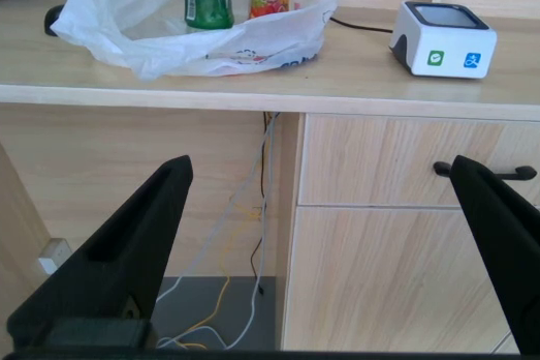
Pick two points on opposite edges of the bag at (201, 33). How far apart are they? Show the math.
Real size ≈ 28.7 cm
Edges: (57, 33), (322, 33)
Size in pixels = 322 - 57 = 265 px
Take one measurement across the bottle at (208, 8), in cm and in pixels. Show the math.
Real size ≈ 6.1 cm
Edges: (186, 8), (231, 8)
Size in pixels = 231 - 186 = 45 px
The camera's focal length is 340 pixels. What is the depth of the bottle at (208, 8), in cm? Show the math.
Depth = focal length × real size / size in pixels = 340 × 6.1 / 45 = 46.1 cm
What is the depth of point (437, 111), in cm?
36.7
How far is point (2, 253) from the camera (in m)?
0.919
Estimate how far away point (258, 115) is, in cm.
85.7
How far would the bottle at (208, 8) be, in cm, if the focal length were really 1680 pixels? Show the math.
Depth = focal length × real size / size in pixels = 1680 × 6.1 / 45 = 227.7 cm
